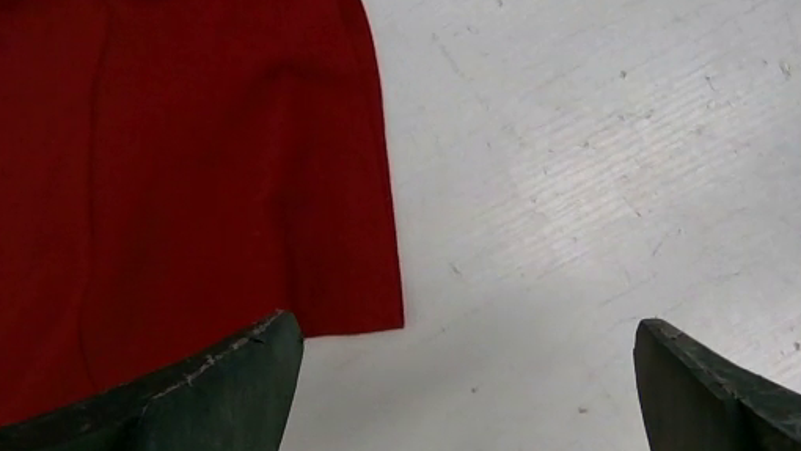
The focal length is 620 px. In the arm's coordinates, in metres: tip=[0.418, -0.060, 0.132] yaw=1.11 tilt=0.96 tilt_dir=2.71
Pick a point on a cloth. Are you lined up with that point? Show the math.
Cloth: pixel (192, 170)
Spot straight below the gripper: (489, 320)
Gap right in the image ≈ -0.130 m
Gap up in the image ≈ 0.065 m
Image right, in the arm's axes = (cos(yaw), sin(yaw)) = (cos(1.11), sin(1.11)) = (0.445, 0.896)
Image up, in the arm's axes = (-sin(yaw), cos(yaw)) = (-0.896, 0.445)
Move = gap right · image right + gap up · image up = -0.130 · (0.445, 0.896) + 0.065 · (-0.896, 0.445) = (-0.116, -0.088) m
Goal = tip + move = (0.418, -0.060) + (-0.116, -0.088) = (0.302, -0.148) m
Length of the move = √((-0.116)² + (-0.088)²) = 0.146 m
Lined up (within 0.02 m)? 0.146 ≥ 0.02, so no
